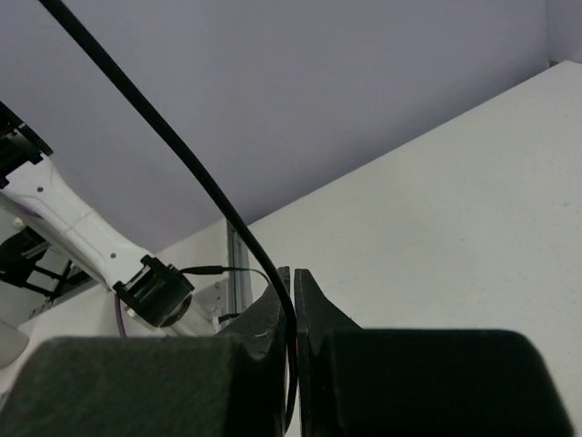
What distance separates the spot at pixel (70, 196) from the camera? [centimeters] About 44.9 cm.
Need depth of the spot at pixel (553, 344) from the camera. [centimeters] About 34.6 cm.
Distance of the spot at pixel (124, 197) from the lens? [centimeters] About 72.8 cm.
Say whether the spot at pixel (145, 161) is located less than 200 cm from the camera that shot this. Yep.
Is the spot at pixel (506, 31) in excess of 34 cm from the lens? Yep.
